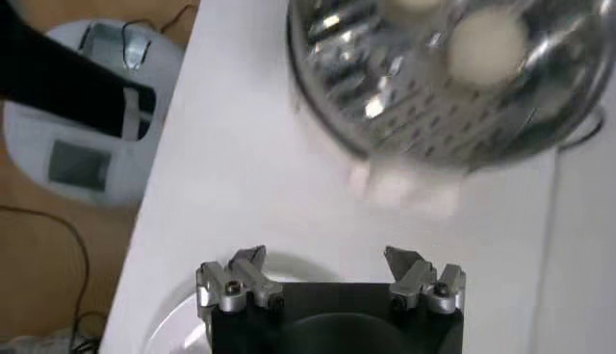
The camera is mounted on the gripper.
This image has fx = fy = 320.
I need the actual distance from the point at (x=530, y=151) to the point at (x=398, y=86), not the on-screen one. No need to be exact.
14 cm

I need the actual distance from the point at (x=16, y=243) to the point at (x=98, y=38), not the on-screen one. No need to be exact.
78 cm

I need the actual distance from the point at (x=133, y=78) to the point at (x=440, y=273), not the on-screen one. No need to be exact.
99 cm

Compared with the point at (x=16, y=243), is the point at (x=440, y=273) closer to the camera?
yes

What's the camera depth reading for the point at (x=133, y=78)? No need to be exact.
96 cm

Estimate the camera's range to the point at (x=16, y=283). No need to be exact.
110 cm

How far into the scene is the point at (x=530, y=151), counting from the camera? No need to be exact.
26 cm

Ranking the point at (x=98, y=38) and the point at (x=398, y=86) by distance from the camera, which comes out farther?
the point at (x=98, y=38)

